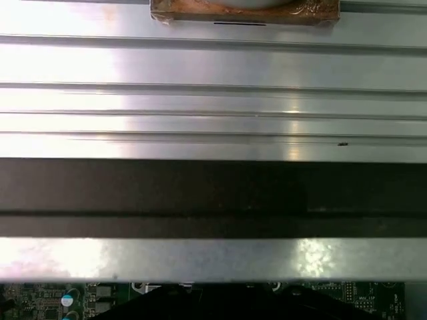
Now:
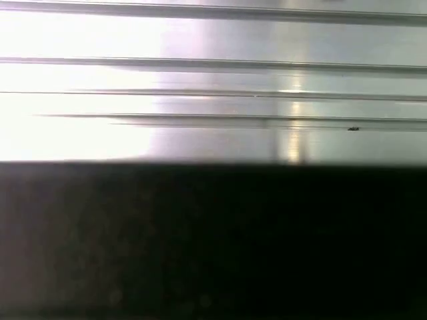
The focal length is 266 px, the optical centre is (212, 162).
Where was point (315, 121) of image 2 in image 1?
[308, 137]
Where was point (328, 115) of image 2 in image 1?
[320, 132]
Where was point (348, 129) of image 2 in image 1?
[338, 144]
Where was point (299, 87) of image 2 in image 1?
[294, 108]
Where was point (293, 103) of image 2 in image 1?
[287, 122]
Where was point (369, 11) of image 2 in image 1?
[352, 44]
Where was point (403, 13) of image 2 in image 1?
[381, 46]
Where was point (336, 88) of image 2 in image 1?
[326, 109]
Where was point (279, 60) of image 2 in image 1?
[276, 85]
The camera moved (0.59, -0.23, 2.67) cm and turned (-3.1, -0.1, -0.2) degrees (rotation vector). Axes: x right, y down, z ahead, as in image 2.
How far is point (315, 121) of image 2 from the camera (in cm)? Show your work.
Same point in image 1: (308, 137)
Lens distortion: small
Corrected for the turn = (308, 137) rotated by (3.1, 0.1, 0.2) degrees = (309, 123)
Parallax in x = 309 - 315 = -6 px, too small to triangulate
Depth by eye ≈ 20.0 cm
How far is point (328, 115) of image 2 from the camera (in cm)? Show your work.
Same point in image 1: (320, 132)
Lens distortion: small
Corrected for the turn = (320, 132) rotated by (3.1, 0.1, 0.2) degrees = (321, 118)
Parallax in x = 321 - 328 = -7 px, too small to triangulate
Depth by eye ≈ 20.0 cm
